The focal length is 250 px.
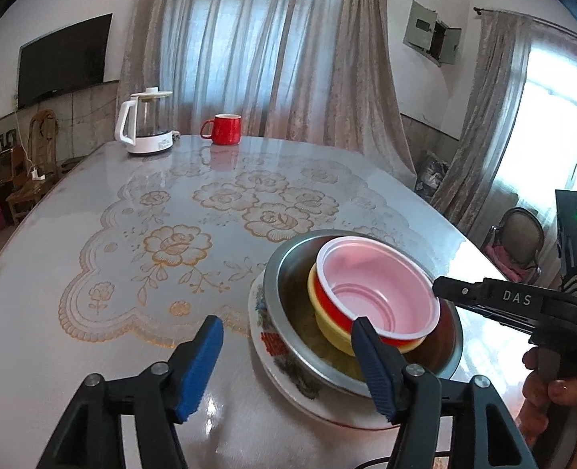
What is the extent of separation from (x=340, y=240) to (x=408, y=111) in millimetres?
2622

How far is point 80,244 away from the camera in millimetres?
249

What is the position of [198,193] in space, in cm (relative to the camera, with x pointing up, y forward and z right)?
(7.4, 41.0, -15.8)

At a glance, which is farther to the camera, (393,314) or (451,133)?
(451,133)

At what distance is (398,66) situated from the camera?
5.968 ft

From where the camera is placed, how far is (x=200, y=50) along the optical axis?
4.223 ft

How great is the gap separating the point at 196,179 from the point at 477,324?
555 millimetres

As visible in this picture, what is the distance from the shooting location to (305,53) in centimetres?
145.4

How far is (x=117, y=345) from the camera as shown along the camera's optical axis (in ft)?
0.532

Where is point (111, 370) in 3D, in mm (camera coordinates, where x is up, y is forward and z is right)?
(-110, 141, -149)

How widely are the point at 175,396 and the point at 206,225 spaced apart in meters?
0.296

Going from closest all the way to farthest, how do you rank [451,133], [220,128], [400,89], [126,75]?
[220,128] → [126,75] → [400,89] → [451,133]

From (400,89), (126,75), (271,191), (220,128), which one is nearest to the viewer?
(271,191)

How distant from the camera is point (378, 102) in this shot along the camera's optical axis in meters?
1.682

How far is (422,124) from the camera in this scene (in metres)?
2.245

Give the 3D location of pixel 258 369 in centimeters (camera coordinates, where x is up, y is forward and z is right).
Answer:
(-11.1, 18.1, -2.5)

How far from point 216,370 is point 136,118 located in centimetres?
59.8

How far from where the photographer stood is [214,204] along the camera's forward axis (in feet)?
1.273

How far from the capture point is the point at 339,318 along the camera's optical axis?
0.155m

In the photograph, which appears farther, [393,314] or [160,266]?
[160,266]

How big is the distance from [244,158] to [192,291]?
0.442 metres

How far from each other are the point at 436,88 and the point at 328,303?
9.815ft
